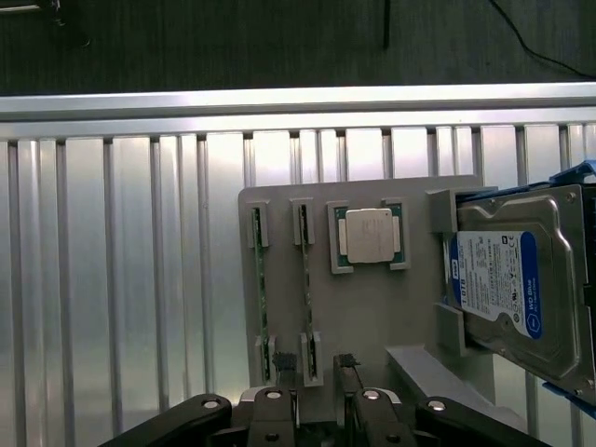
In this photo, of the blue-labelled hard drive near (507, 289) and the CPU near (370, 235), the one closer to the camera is the blue-labelled hard drive.
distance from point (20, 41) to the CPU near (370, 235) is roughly 138.7 cm
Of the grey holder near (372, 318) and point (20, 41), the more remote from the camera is point (20, 41).
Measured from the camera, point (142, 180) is 31.0 cm away.
